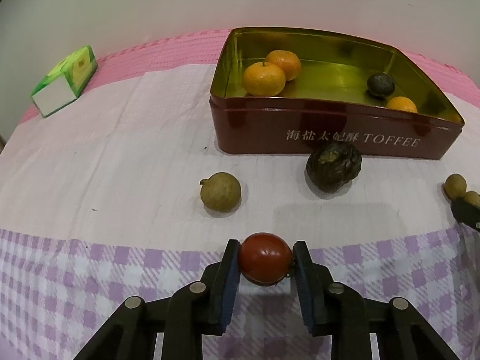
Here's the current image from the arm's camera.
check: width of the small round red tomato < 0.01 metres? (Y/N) N.
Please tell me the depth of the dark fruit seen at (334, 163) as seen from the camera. It's roughly 0.135 metres from the lens.
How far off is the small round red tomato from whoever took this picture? It's 0.103 metres away.
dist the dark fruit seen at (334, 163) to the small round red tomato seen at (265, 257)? Just about 0.074 metres.
